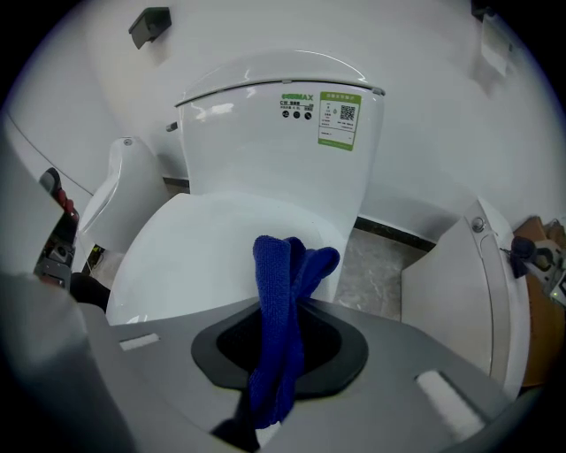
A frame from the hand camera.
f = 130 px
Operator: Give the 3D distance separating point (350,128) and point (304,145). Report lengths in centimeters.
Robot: 6.6 cm.
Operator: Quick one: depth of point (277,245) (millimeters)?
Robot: 94 mm.
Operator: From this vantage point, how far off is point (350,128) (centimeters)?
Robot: 13.2 cm.
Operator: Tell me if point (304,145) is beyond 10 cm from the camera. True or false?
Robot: True.
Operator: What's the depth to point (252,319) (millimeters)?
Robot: 72 mm.
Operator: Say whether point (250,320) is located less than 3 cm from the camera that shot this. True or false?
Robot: False.
